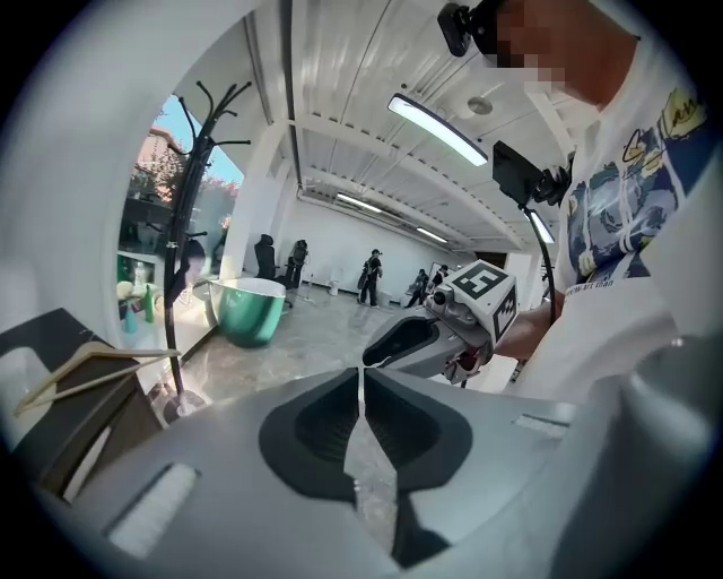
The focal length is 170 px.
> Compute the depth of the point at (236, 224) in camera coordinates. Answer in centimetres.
172.0
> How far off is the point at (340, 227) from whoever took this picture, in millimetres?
4499
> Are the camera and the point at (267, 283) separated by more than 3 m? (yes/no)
No.
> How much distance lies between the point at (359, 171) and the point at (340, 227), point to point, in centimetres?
179.5
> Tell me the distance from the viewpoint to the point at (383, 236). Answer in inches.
185.6
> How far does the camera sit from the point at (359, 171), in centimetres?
289.3
